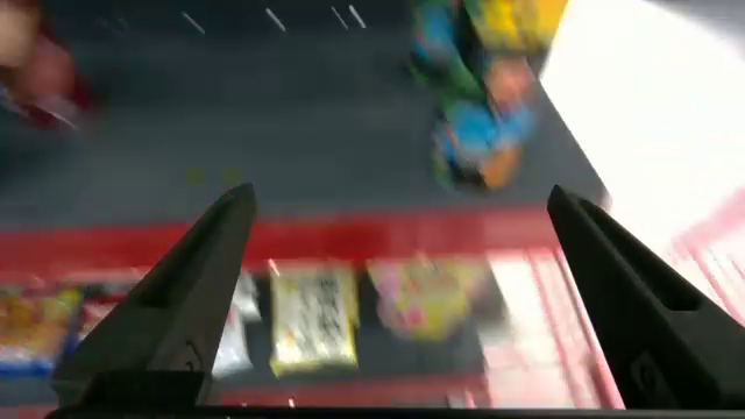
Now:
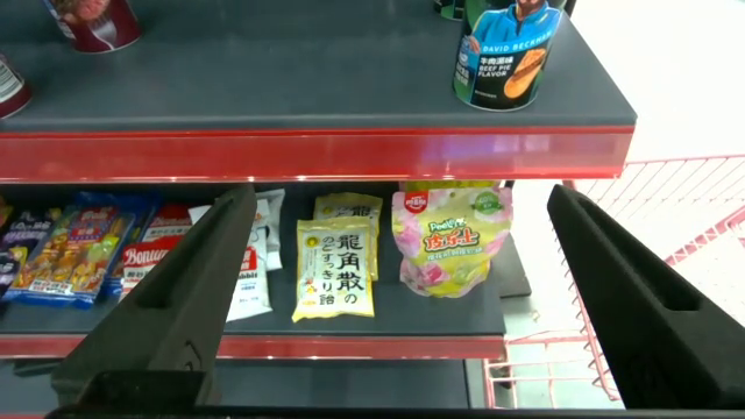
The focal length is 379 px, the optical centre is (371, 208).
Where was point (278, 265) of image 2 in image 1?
[256, 314]
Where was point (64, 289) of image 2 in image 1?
[19, 354]
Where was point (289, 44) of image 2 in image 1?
[260, 115]
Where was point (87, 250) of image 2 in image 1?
[44, 308]
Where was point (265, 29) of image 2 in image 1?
[234, 96]
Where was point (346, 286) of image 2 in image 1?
[325, 330]
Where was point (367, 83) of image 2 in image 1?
[343, 162]
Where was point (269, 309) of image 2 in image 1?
[246, 361]
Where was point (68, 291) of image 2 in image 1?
[23, 356]
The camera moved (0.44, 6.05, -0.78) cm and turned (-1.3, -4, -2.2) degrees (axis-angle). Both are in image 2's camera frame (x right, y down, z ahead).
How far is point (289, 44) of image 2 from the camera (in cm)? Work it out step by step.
Same point in image 1: (260, 115)
Lens distortion: small
With the camera's turn undone = (260, 115) rotated by (1.3, 4, 2.2) degrees = (291, 104)
Shift in y = 104 - 44 = 60 px
Pixels from centre = 104 - 208 = -104 px
Depth = (focal length × move down - pixels from centre × move ahead) / shift = (379 × 6.05 - (-104) × (-0.78)) / 60 = (2292.95 - 81.12) / 60 = 2211.83 / 60 = 36.9 cm
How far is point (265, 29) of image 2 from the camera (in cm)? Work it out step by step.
Same point in image 1: (234, 96)
Lens distortion: small
With the camera's turn undone = (234, 96) rotated by (1.3, 4, 2.2) degrees = (267, 85)
Shift in y = 85 - 29 = 56 px
Pixels from centre = 85 - 208 = -123 px
Depth = (focal length × move down - pixels from centre × move ahead) / shift = (379 × 6.05 - (-123) × (-0.78)) / 56 = (2292.95 - 95.94) / 56 = 2197.01 / 56 = 39.2 cm
